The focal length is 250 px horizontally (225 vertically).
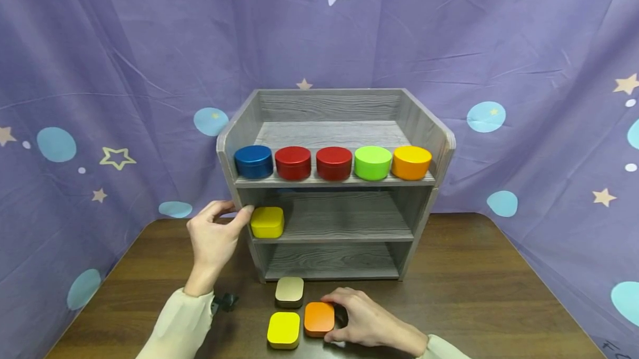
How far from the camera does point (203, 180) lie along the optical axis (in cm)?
66.5

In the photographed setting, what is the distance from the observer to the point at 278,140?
490 mm

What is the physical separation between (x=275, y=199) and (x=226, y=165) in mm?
236

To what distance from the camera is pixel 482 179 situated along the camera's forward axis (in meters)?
0.638

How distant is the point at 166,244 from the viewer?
66.5cm

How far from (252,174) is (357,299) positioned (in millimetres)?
298

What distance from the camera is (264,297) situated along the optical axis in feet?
1.785

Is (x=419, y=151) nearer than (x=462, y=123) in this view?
Yes

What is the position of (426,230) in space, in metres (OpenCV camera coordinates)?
(0.303, 0.162, 0.706)

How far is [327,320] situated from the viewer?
0.464m

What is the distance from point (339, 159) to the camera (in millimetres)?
364

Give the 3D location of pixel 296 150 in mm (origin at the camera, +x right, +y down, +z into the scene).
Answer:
(-34, -49, 375)

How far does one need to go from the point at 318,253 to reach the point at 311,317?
16.5 cm

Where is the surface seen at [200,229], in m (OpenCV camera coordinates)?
(-0.178, 0.084, 0.379)

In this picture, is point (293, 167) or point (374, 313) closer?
point (293, 167)

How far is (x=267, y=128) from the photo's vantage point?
53.2 cm

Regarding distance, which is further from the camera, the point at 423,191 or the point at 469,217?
the point at 469,217

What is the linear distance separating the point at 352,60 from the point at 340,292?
20.34 inches

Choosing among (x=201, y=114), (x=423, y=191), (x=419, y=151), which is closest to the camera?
(x=419, y=151)

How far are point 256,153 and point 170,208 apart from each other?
49.4cm

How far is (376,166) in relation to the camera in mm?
365

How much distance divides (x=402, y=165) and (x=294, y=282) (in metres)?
0.354

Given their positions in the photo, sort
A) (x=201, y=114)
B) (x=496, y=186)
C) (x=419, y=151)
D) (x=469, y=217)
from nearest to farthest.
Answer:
1. (x=419, y=151)
2. (x=201, y=114)
3. (x=496, y=186)
4. (x=469, y=217)
